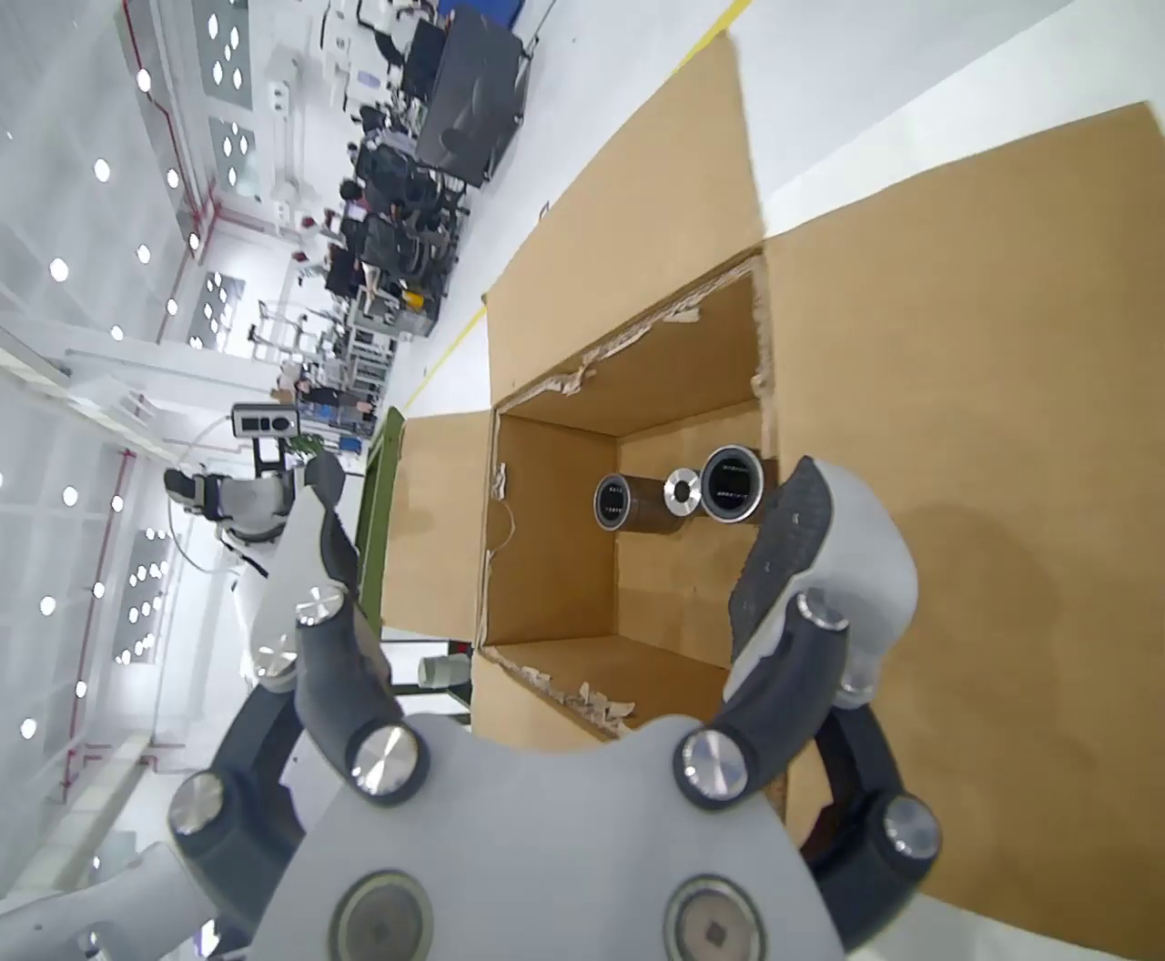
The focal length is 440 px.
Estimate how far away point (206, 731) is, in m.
4.68
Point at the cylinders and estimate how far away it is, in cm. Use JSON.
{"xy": [729, 482], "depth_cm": 29.6}
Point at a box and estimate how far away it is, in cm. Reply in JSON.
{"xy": [955, 362], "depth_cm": 11.5}
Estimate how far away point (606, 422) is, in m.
0.45
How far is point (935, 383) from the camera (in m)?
0.12
